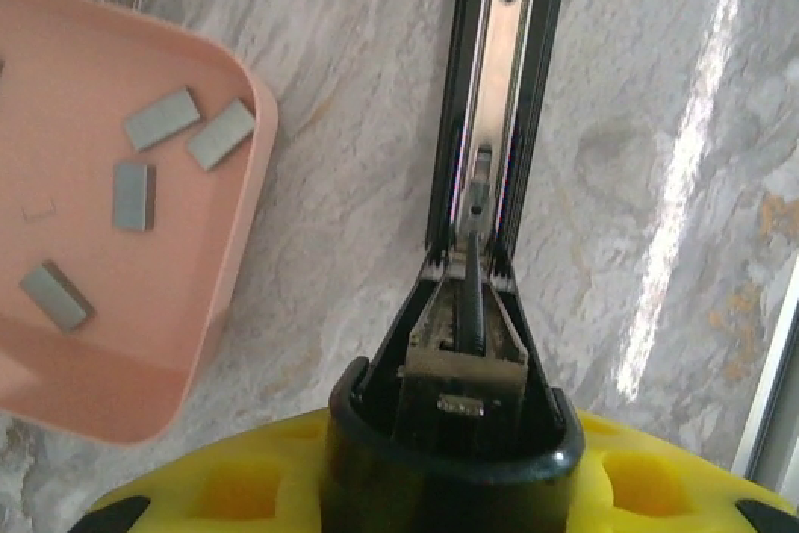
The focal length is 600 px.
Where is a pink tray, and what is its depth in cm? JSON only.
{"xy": [24, 202], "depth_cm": 21.9}
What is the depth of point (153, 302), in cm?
22.3
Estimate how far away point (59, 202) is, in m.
0.219
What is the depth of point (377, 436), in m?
0.062
